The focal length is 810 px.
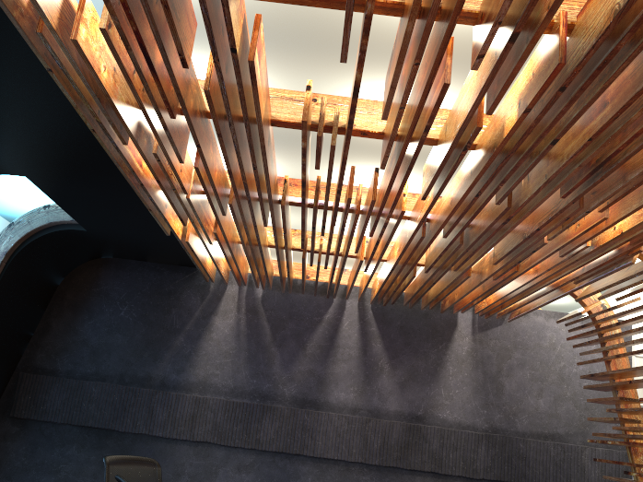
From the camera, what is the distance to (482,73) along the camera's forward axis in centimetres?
308

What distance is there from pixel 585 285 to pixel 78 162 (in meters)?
3.95

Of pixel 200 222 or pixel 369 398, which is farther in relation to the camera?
pixel 369 398

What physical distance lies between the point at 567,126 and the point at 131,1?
1826 mm

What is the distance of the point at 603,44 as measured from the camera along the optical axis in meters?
2.72

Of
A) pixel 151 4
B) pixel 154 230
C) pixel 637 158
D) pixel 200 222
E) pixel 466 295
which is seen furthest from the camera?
pixel 466 295

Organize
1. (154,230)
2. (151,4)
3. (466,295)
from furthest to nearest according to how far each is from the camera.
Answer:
(466,295) → (154,230) → (151,4)

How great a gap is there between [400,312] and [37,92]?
5.66 meters

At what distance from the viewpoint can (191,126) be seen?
389 cm

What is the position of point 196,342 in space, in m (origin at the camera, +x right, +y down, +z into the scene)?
(-1.34, 1.07, 8.85)

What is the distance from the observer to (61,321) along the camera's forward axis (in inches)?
349

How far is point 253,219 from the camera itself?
226 inches

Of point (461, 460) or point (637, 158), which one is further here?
point (461, 460)

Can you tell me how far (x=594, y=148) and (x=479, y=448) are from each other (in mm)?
5706

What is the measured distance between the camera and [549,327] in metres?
8.98

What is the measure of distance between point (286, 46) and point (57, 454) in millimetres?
5893

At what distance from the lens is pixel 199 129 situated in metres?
4.07

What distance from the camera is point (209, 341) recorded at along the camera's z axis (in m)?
8.86

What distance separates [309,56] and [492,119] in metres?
1.17

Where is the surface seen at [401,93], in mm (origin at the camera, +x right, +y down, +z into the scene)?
(333, -615, 3331)

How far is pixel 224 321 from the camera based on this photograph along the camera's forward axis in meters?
8.91

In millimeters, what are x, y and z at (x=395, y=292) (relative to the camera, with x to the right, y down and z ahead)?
(764, 521, 8466)

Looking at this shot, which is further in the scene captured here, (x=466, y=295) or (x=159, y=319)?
(x=159, y=319)
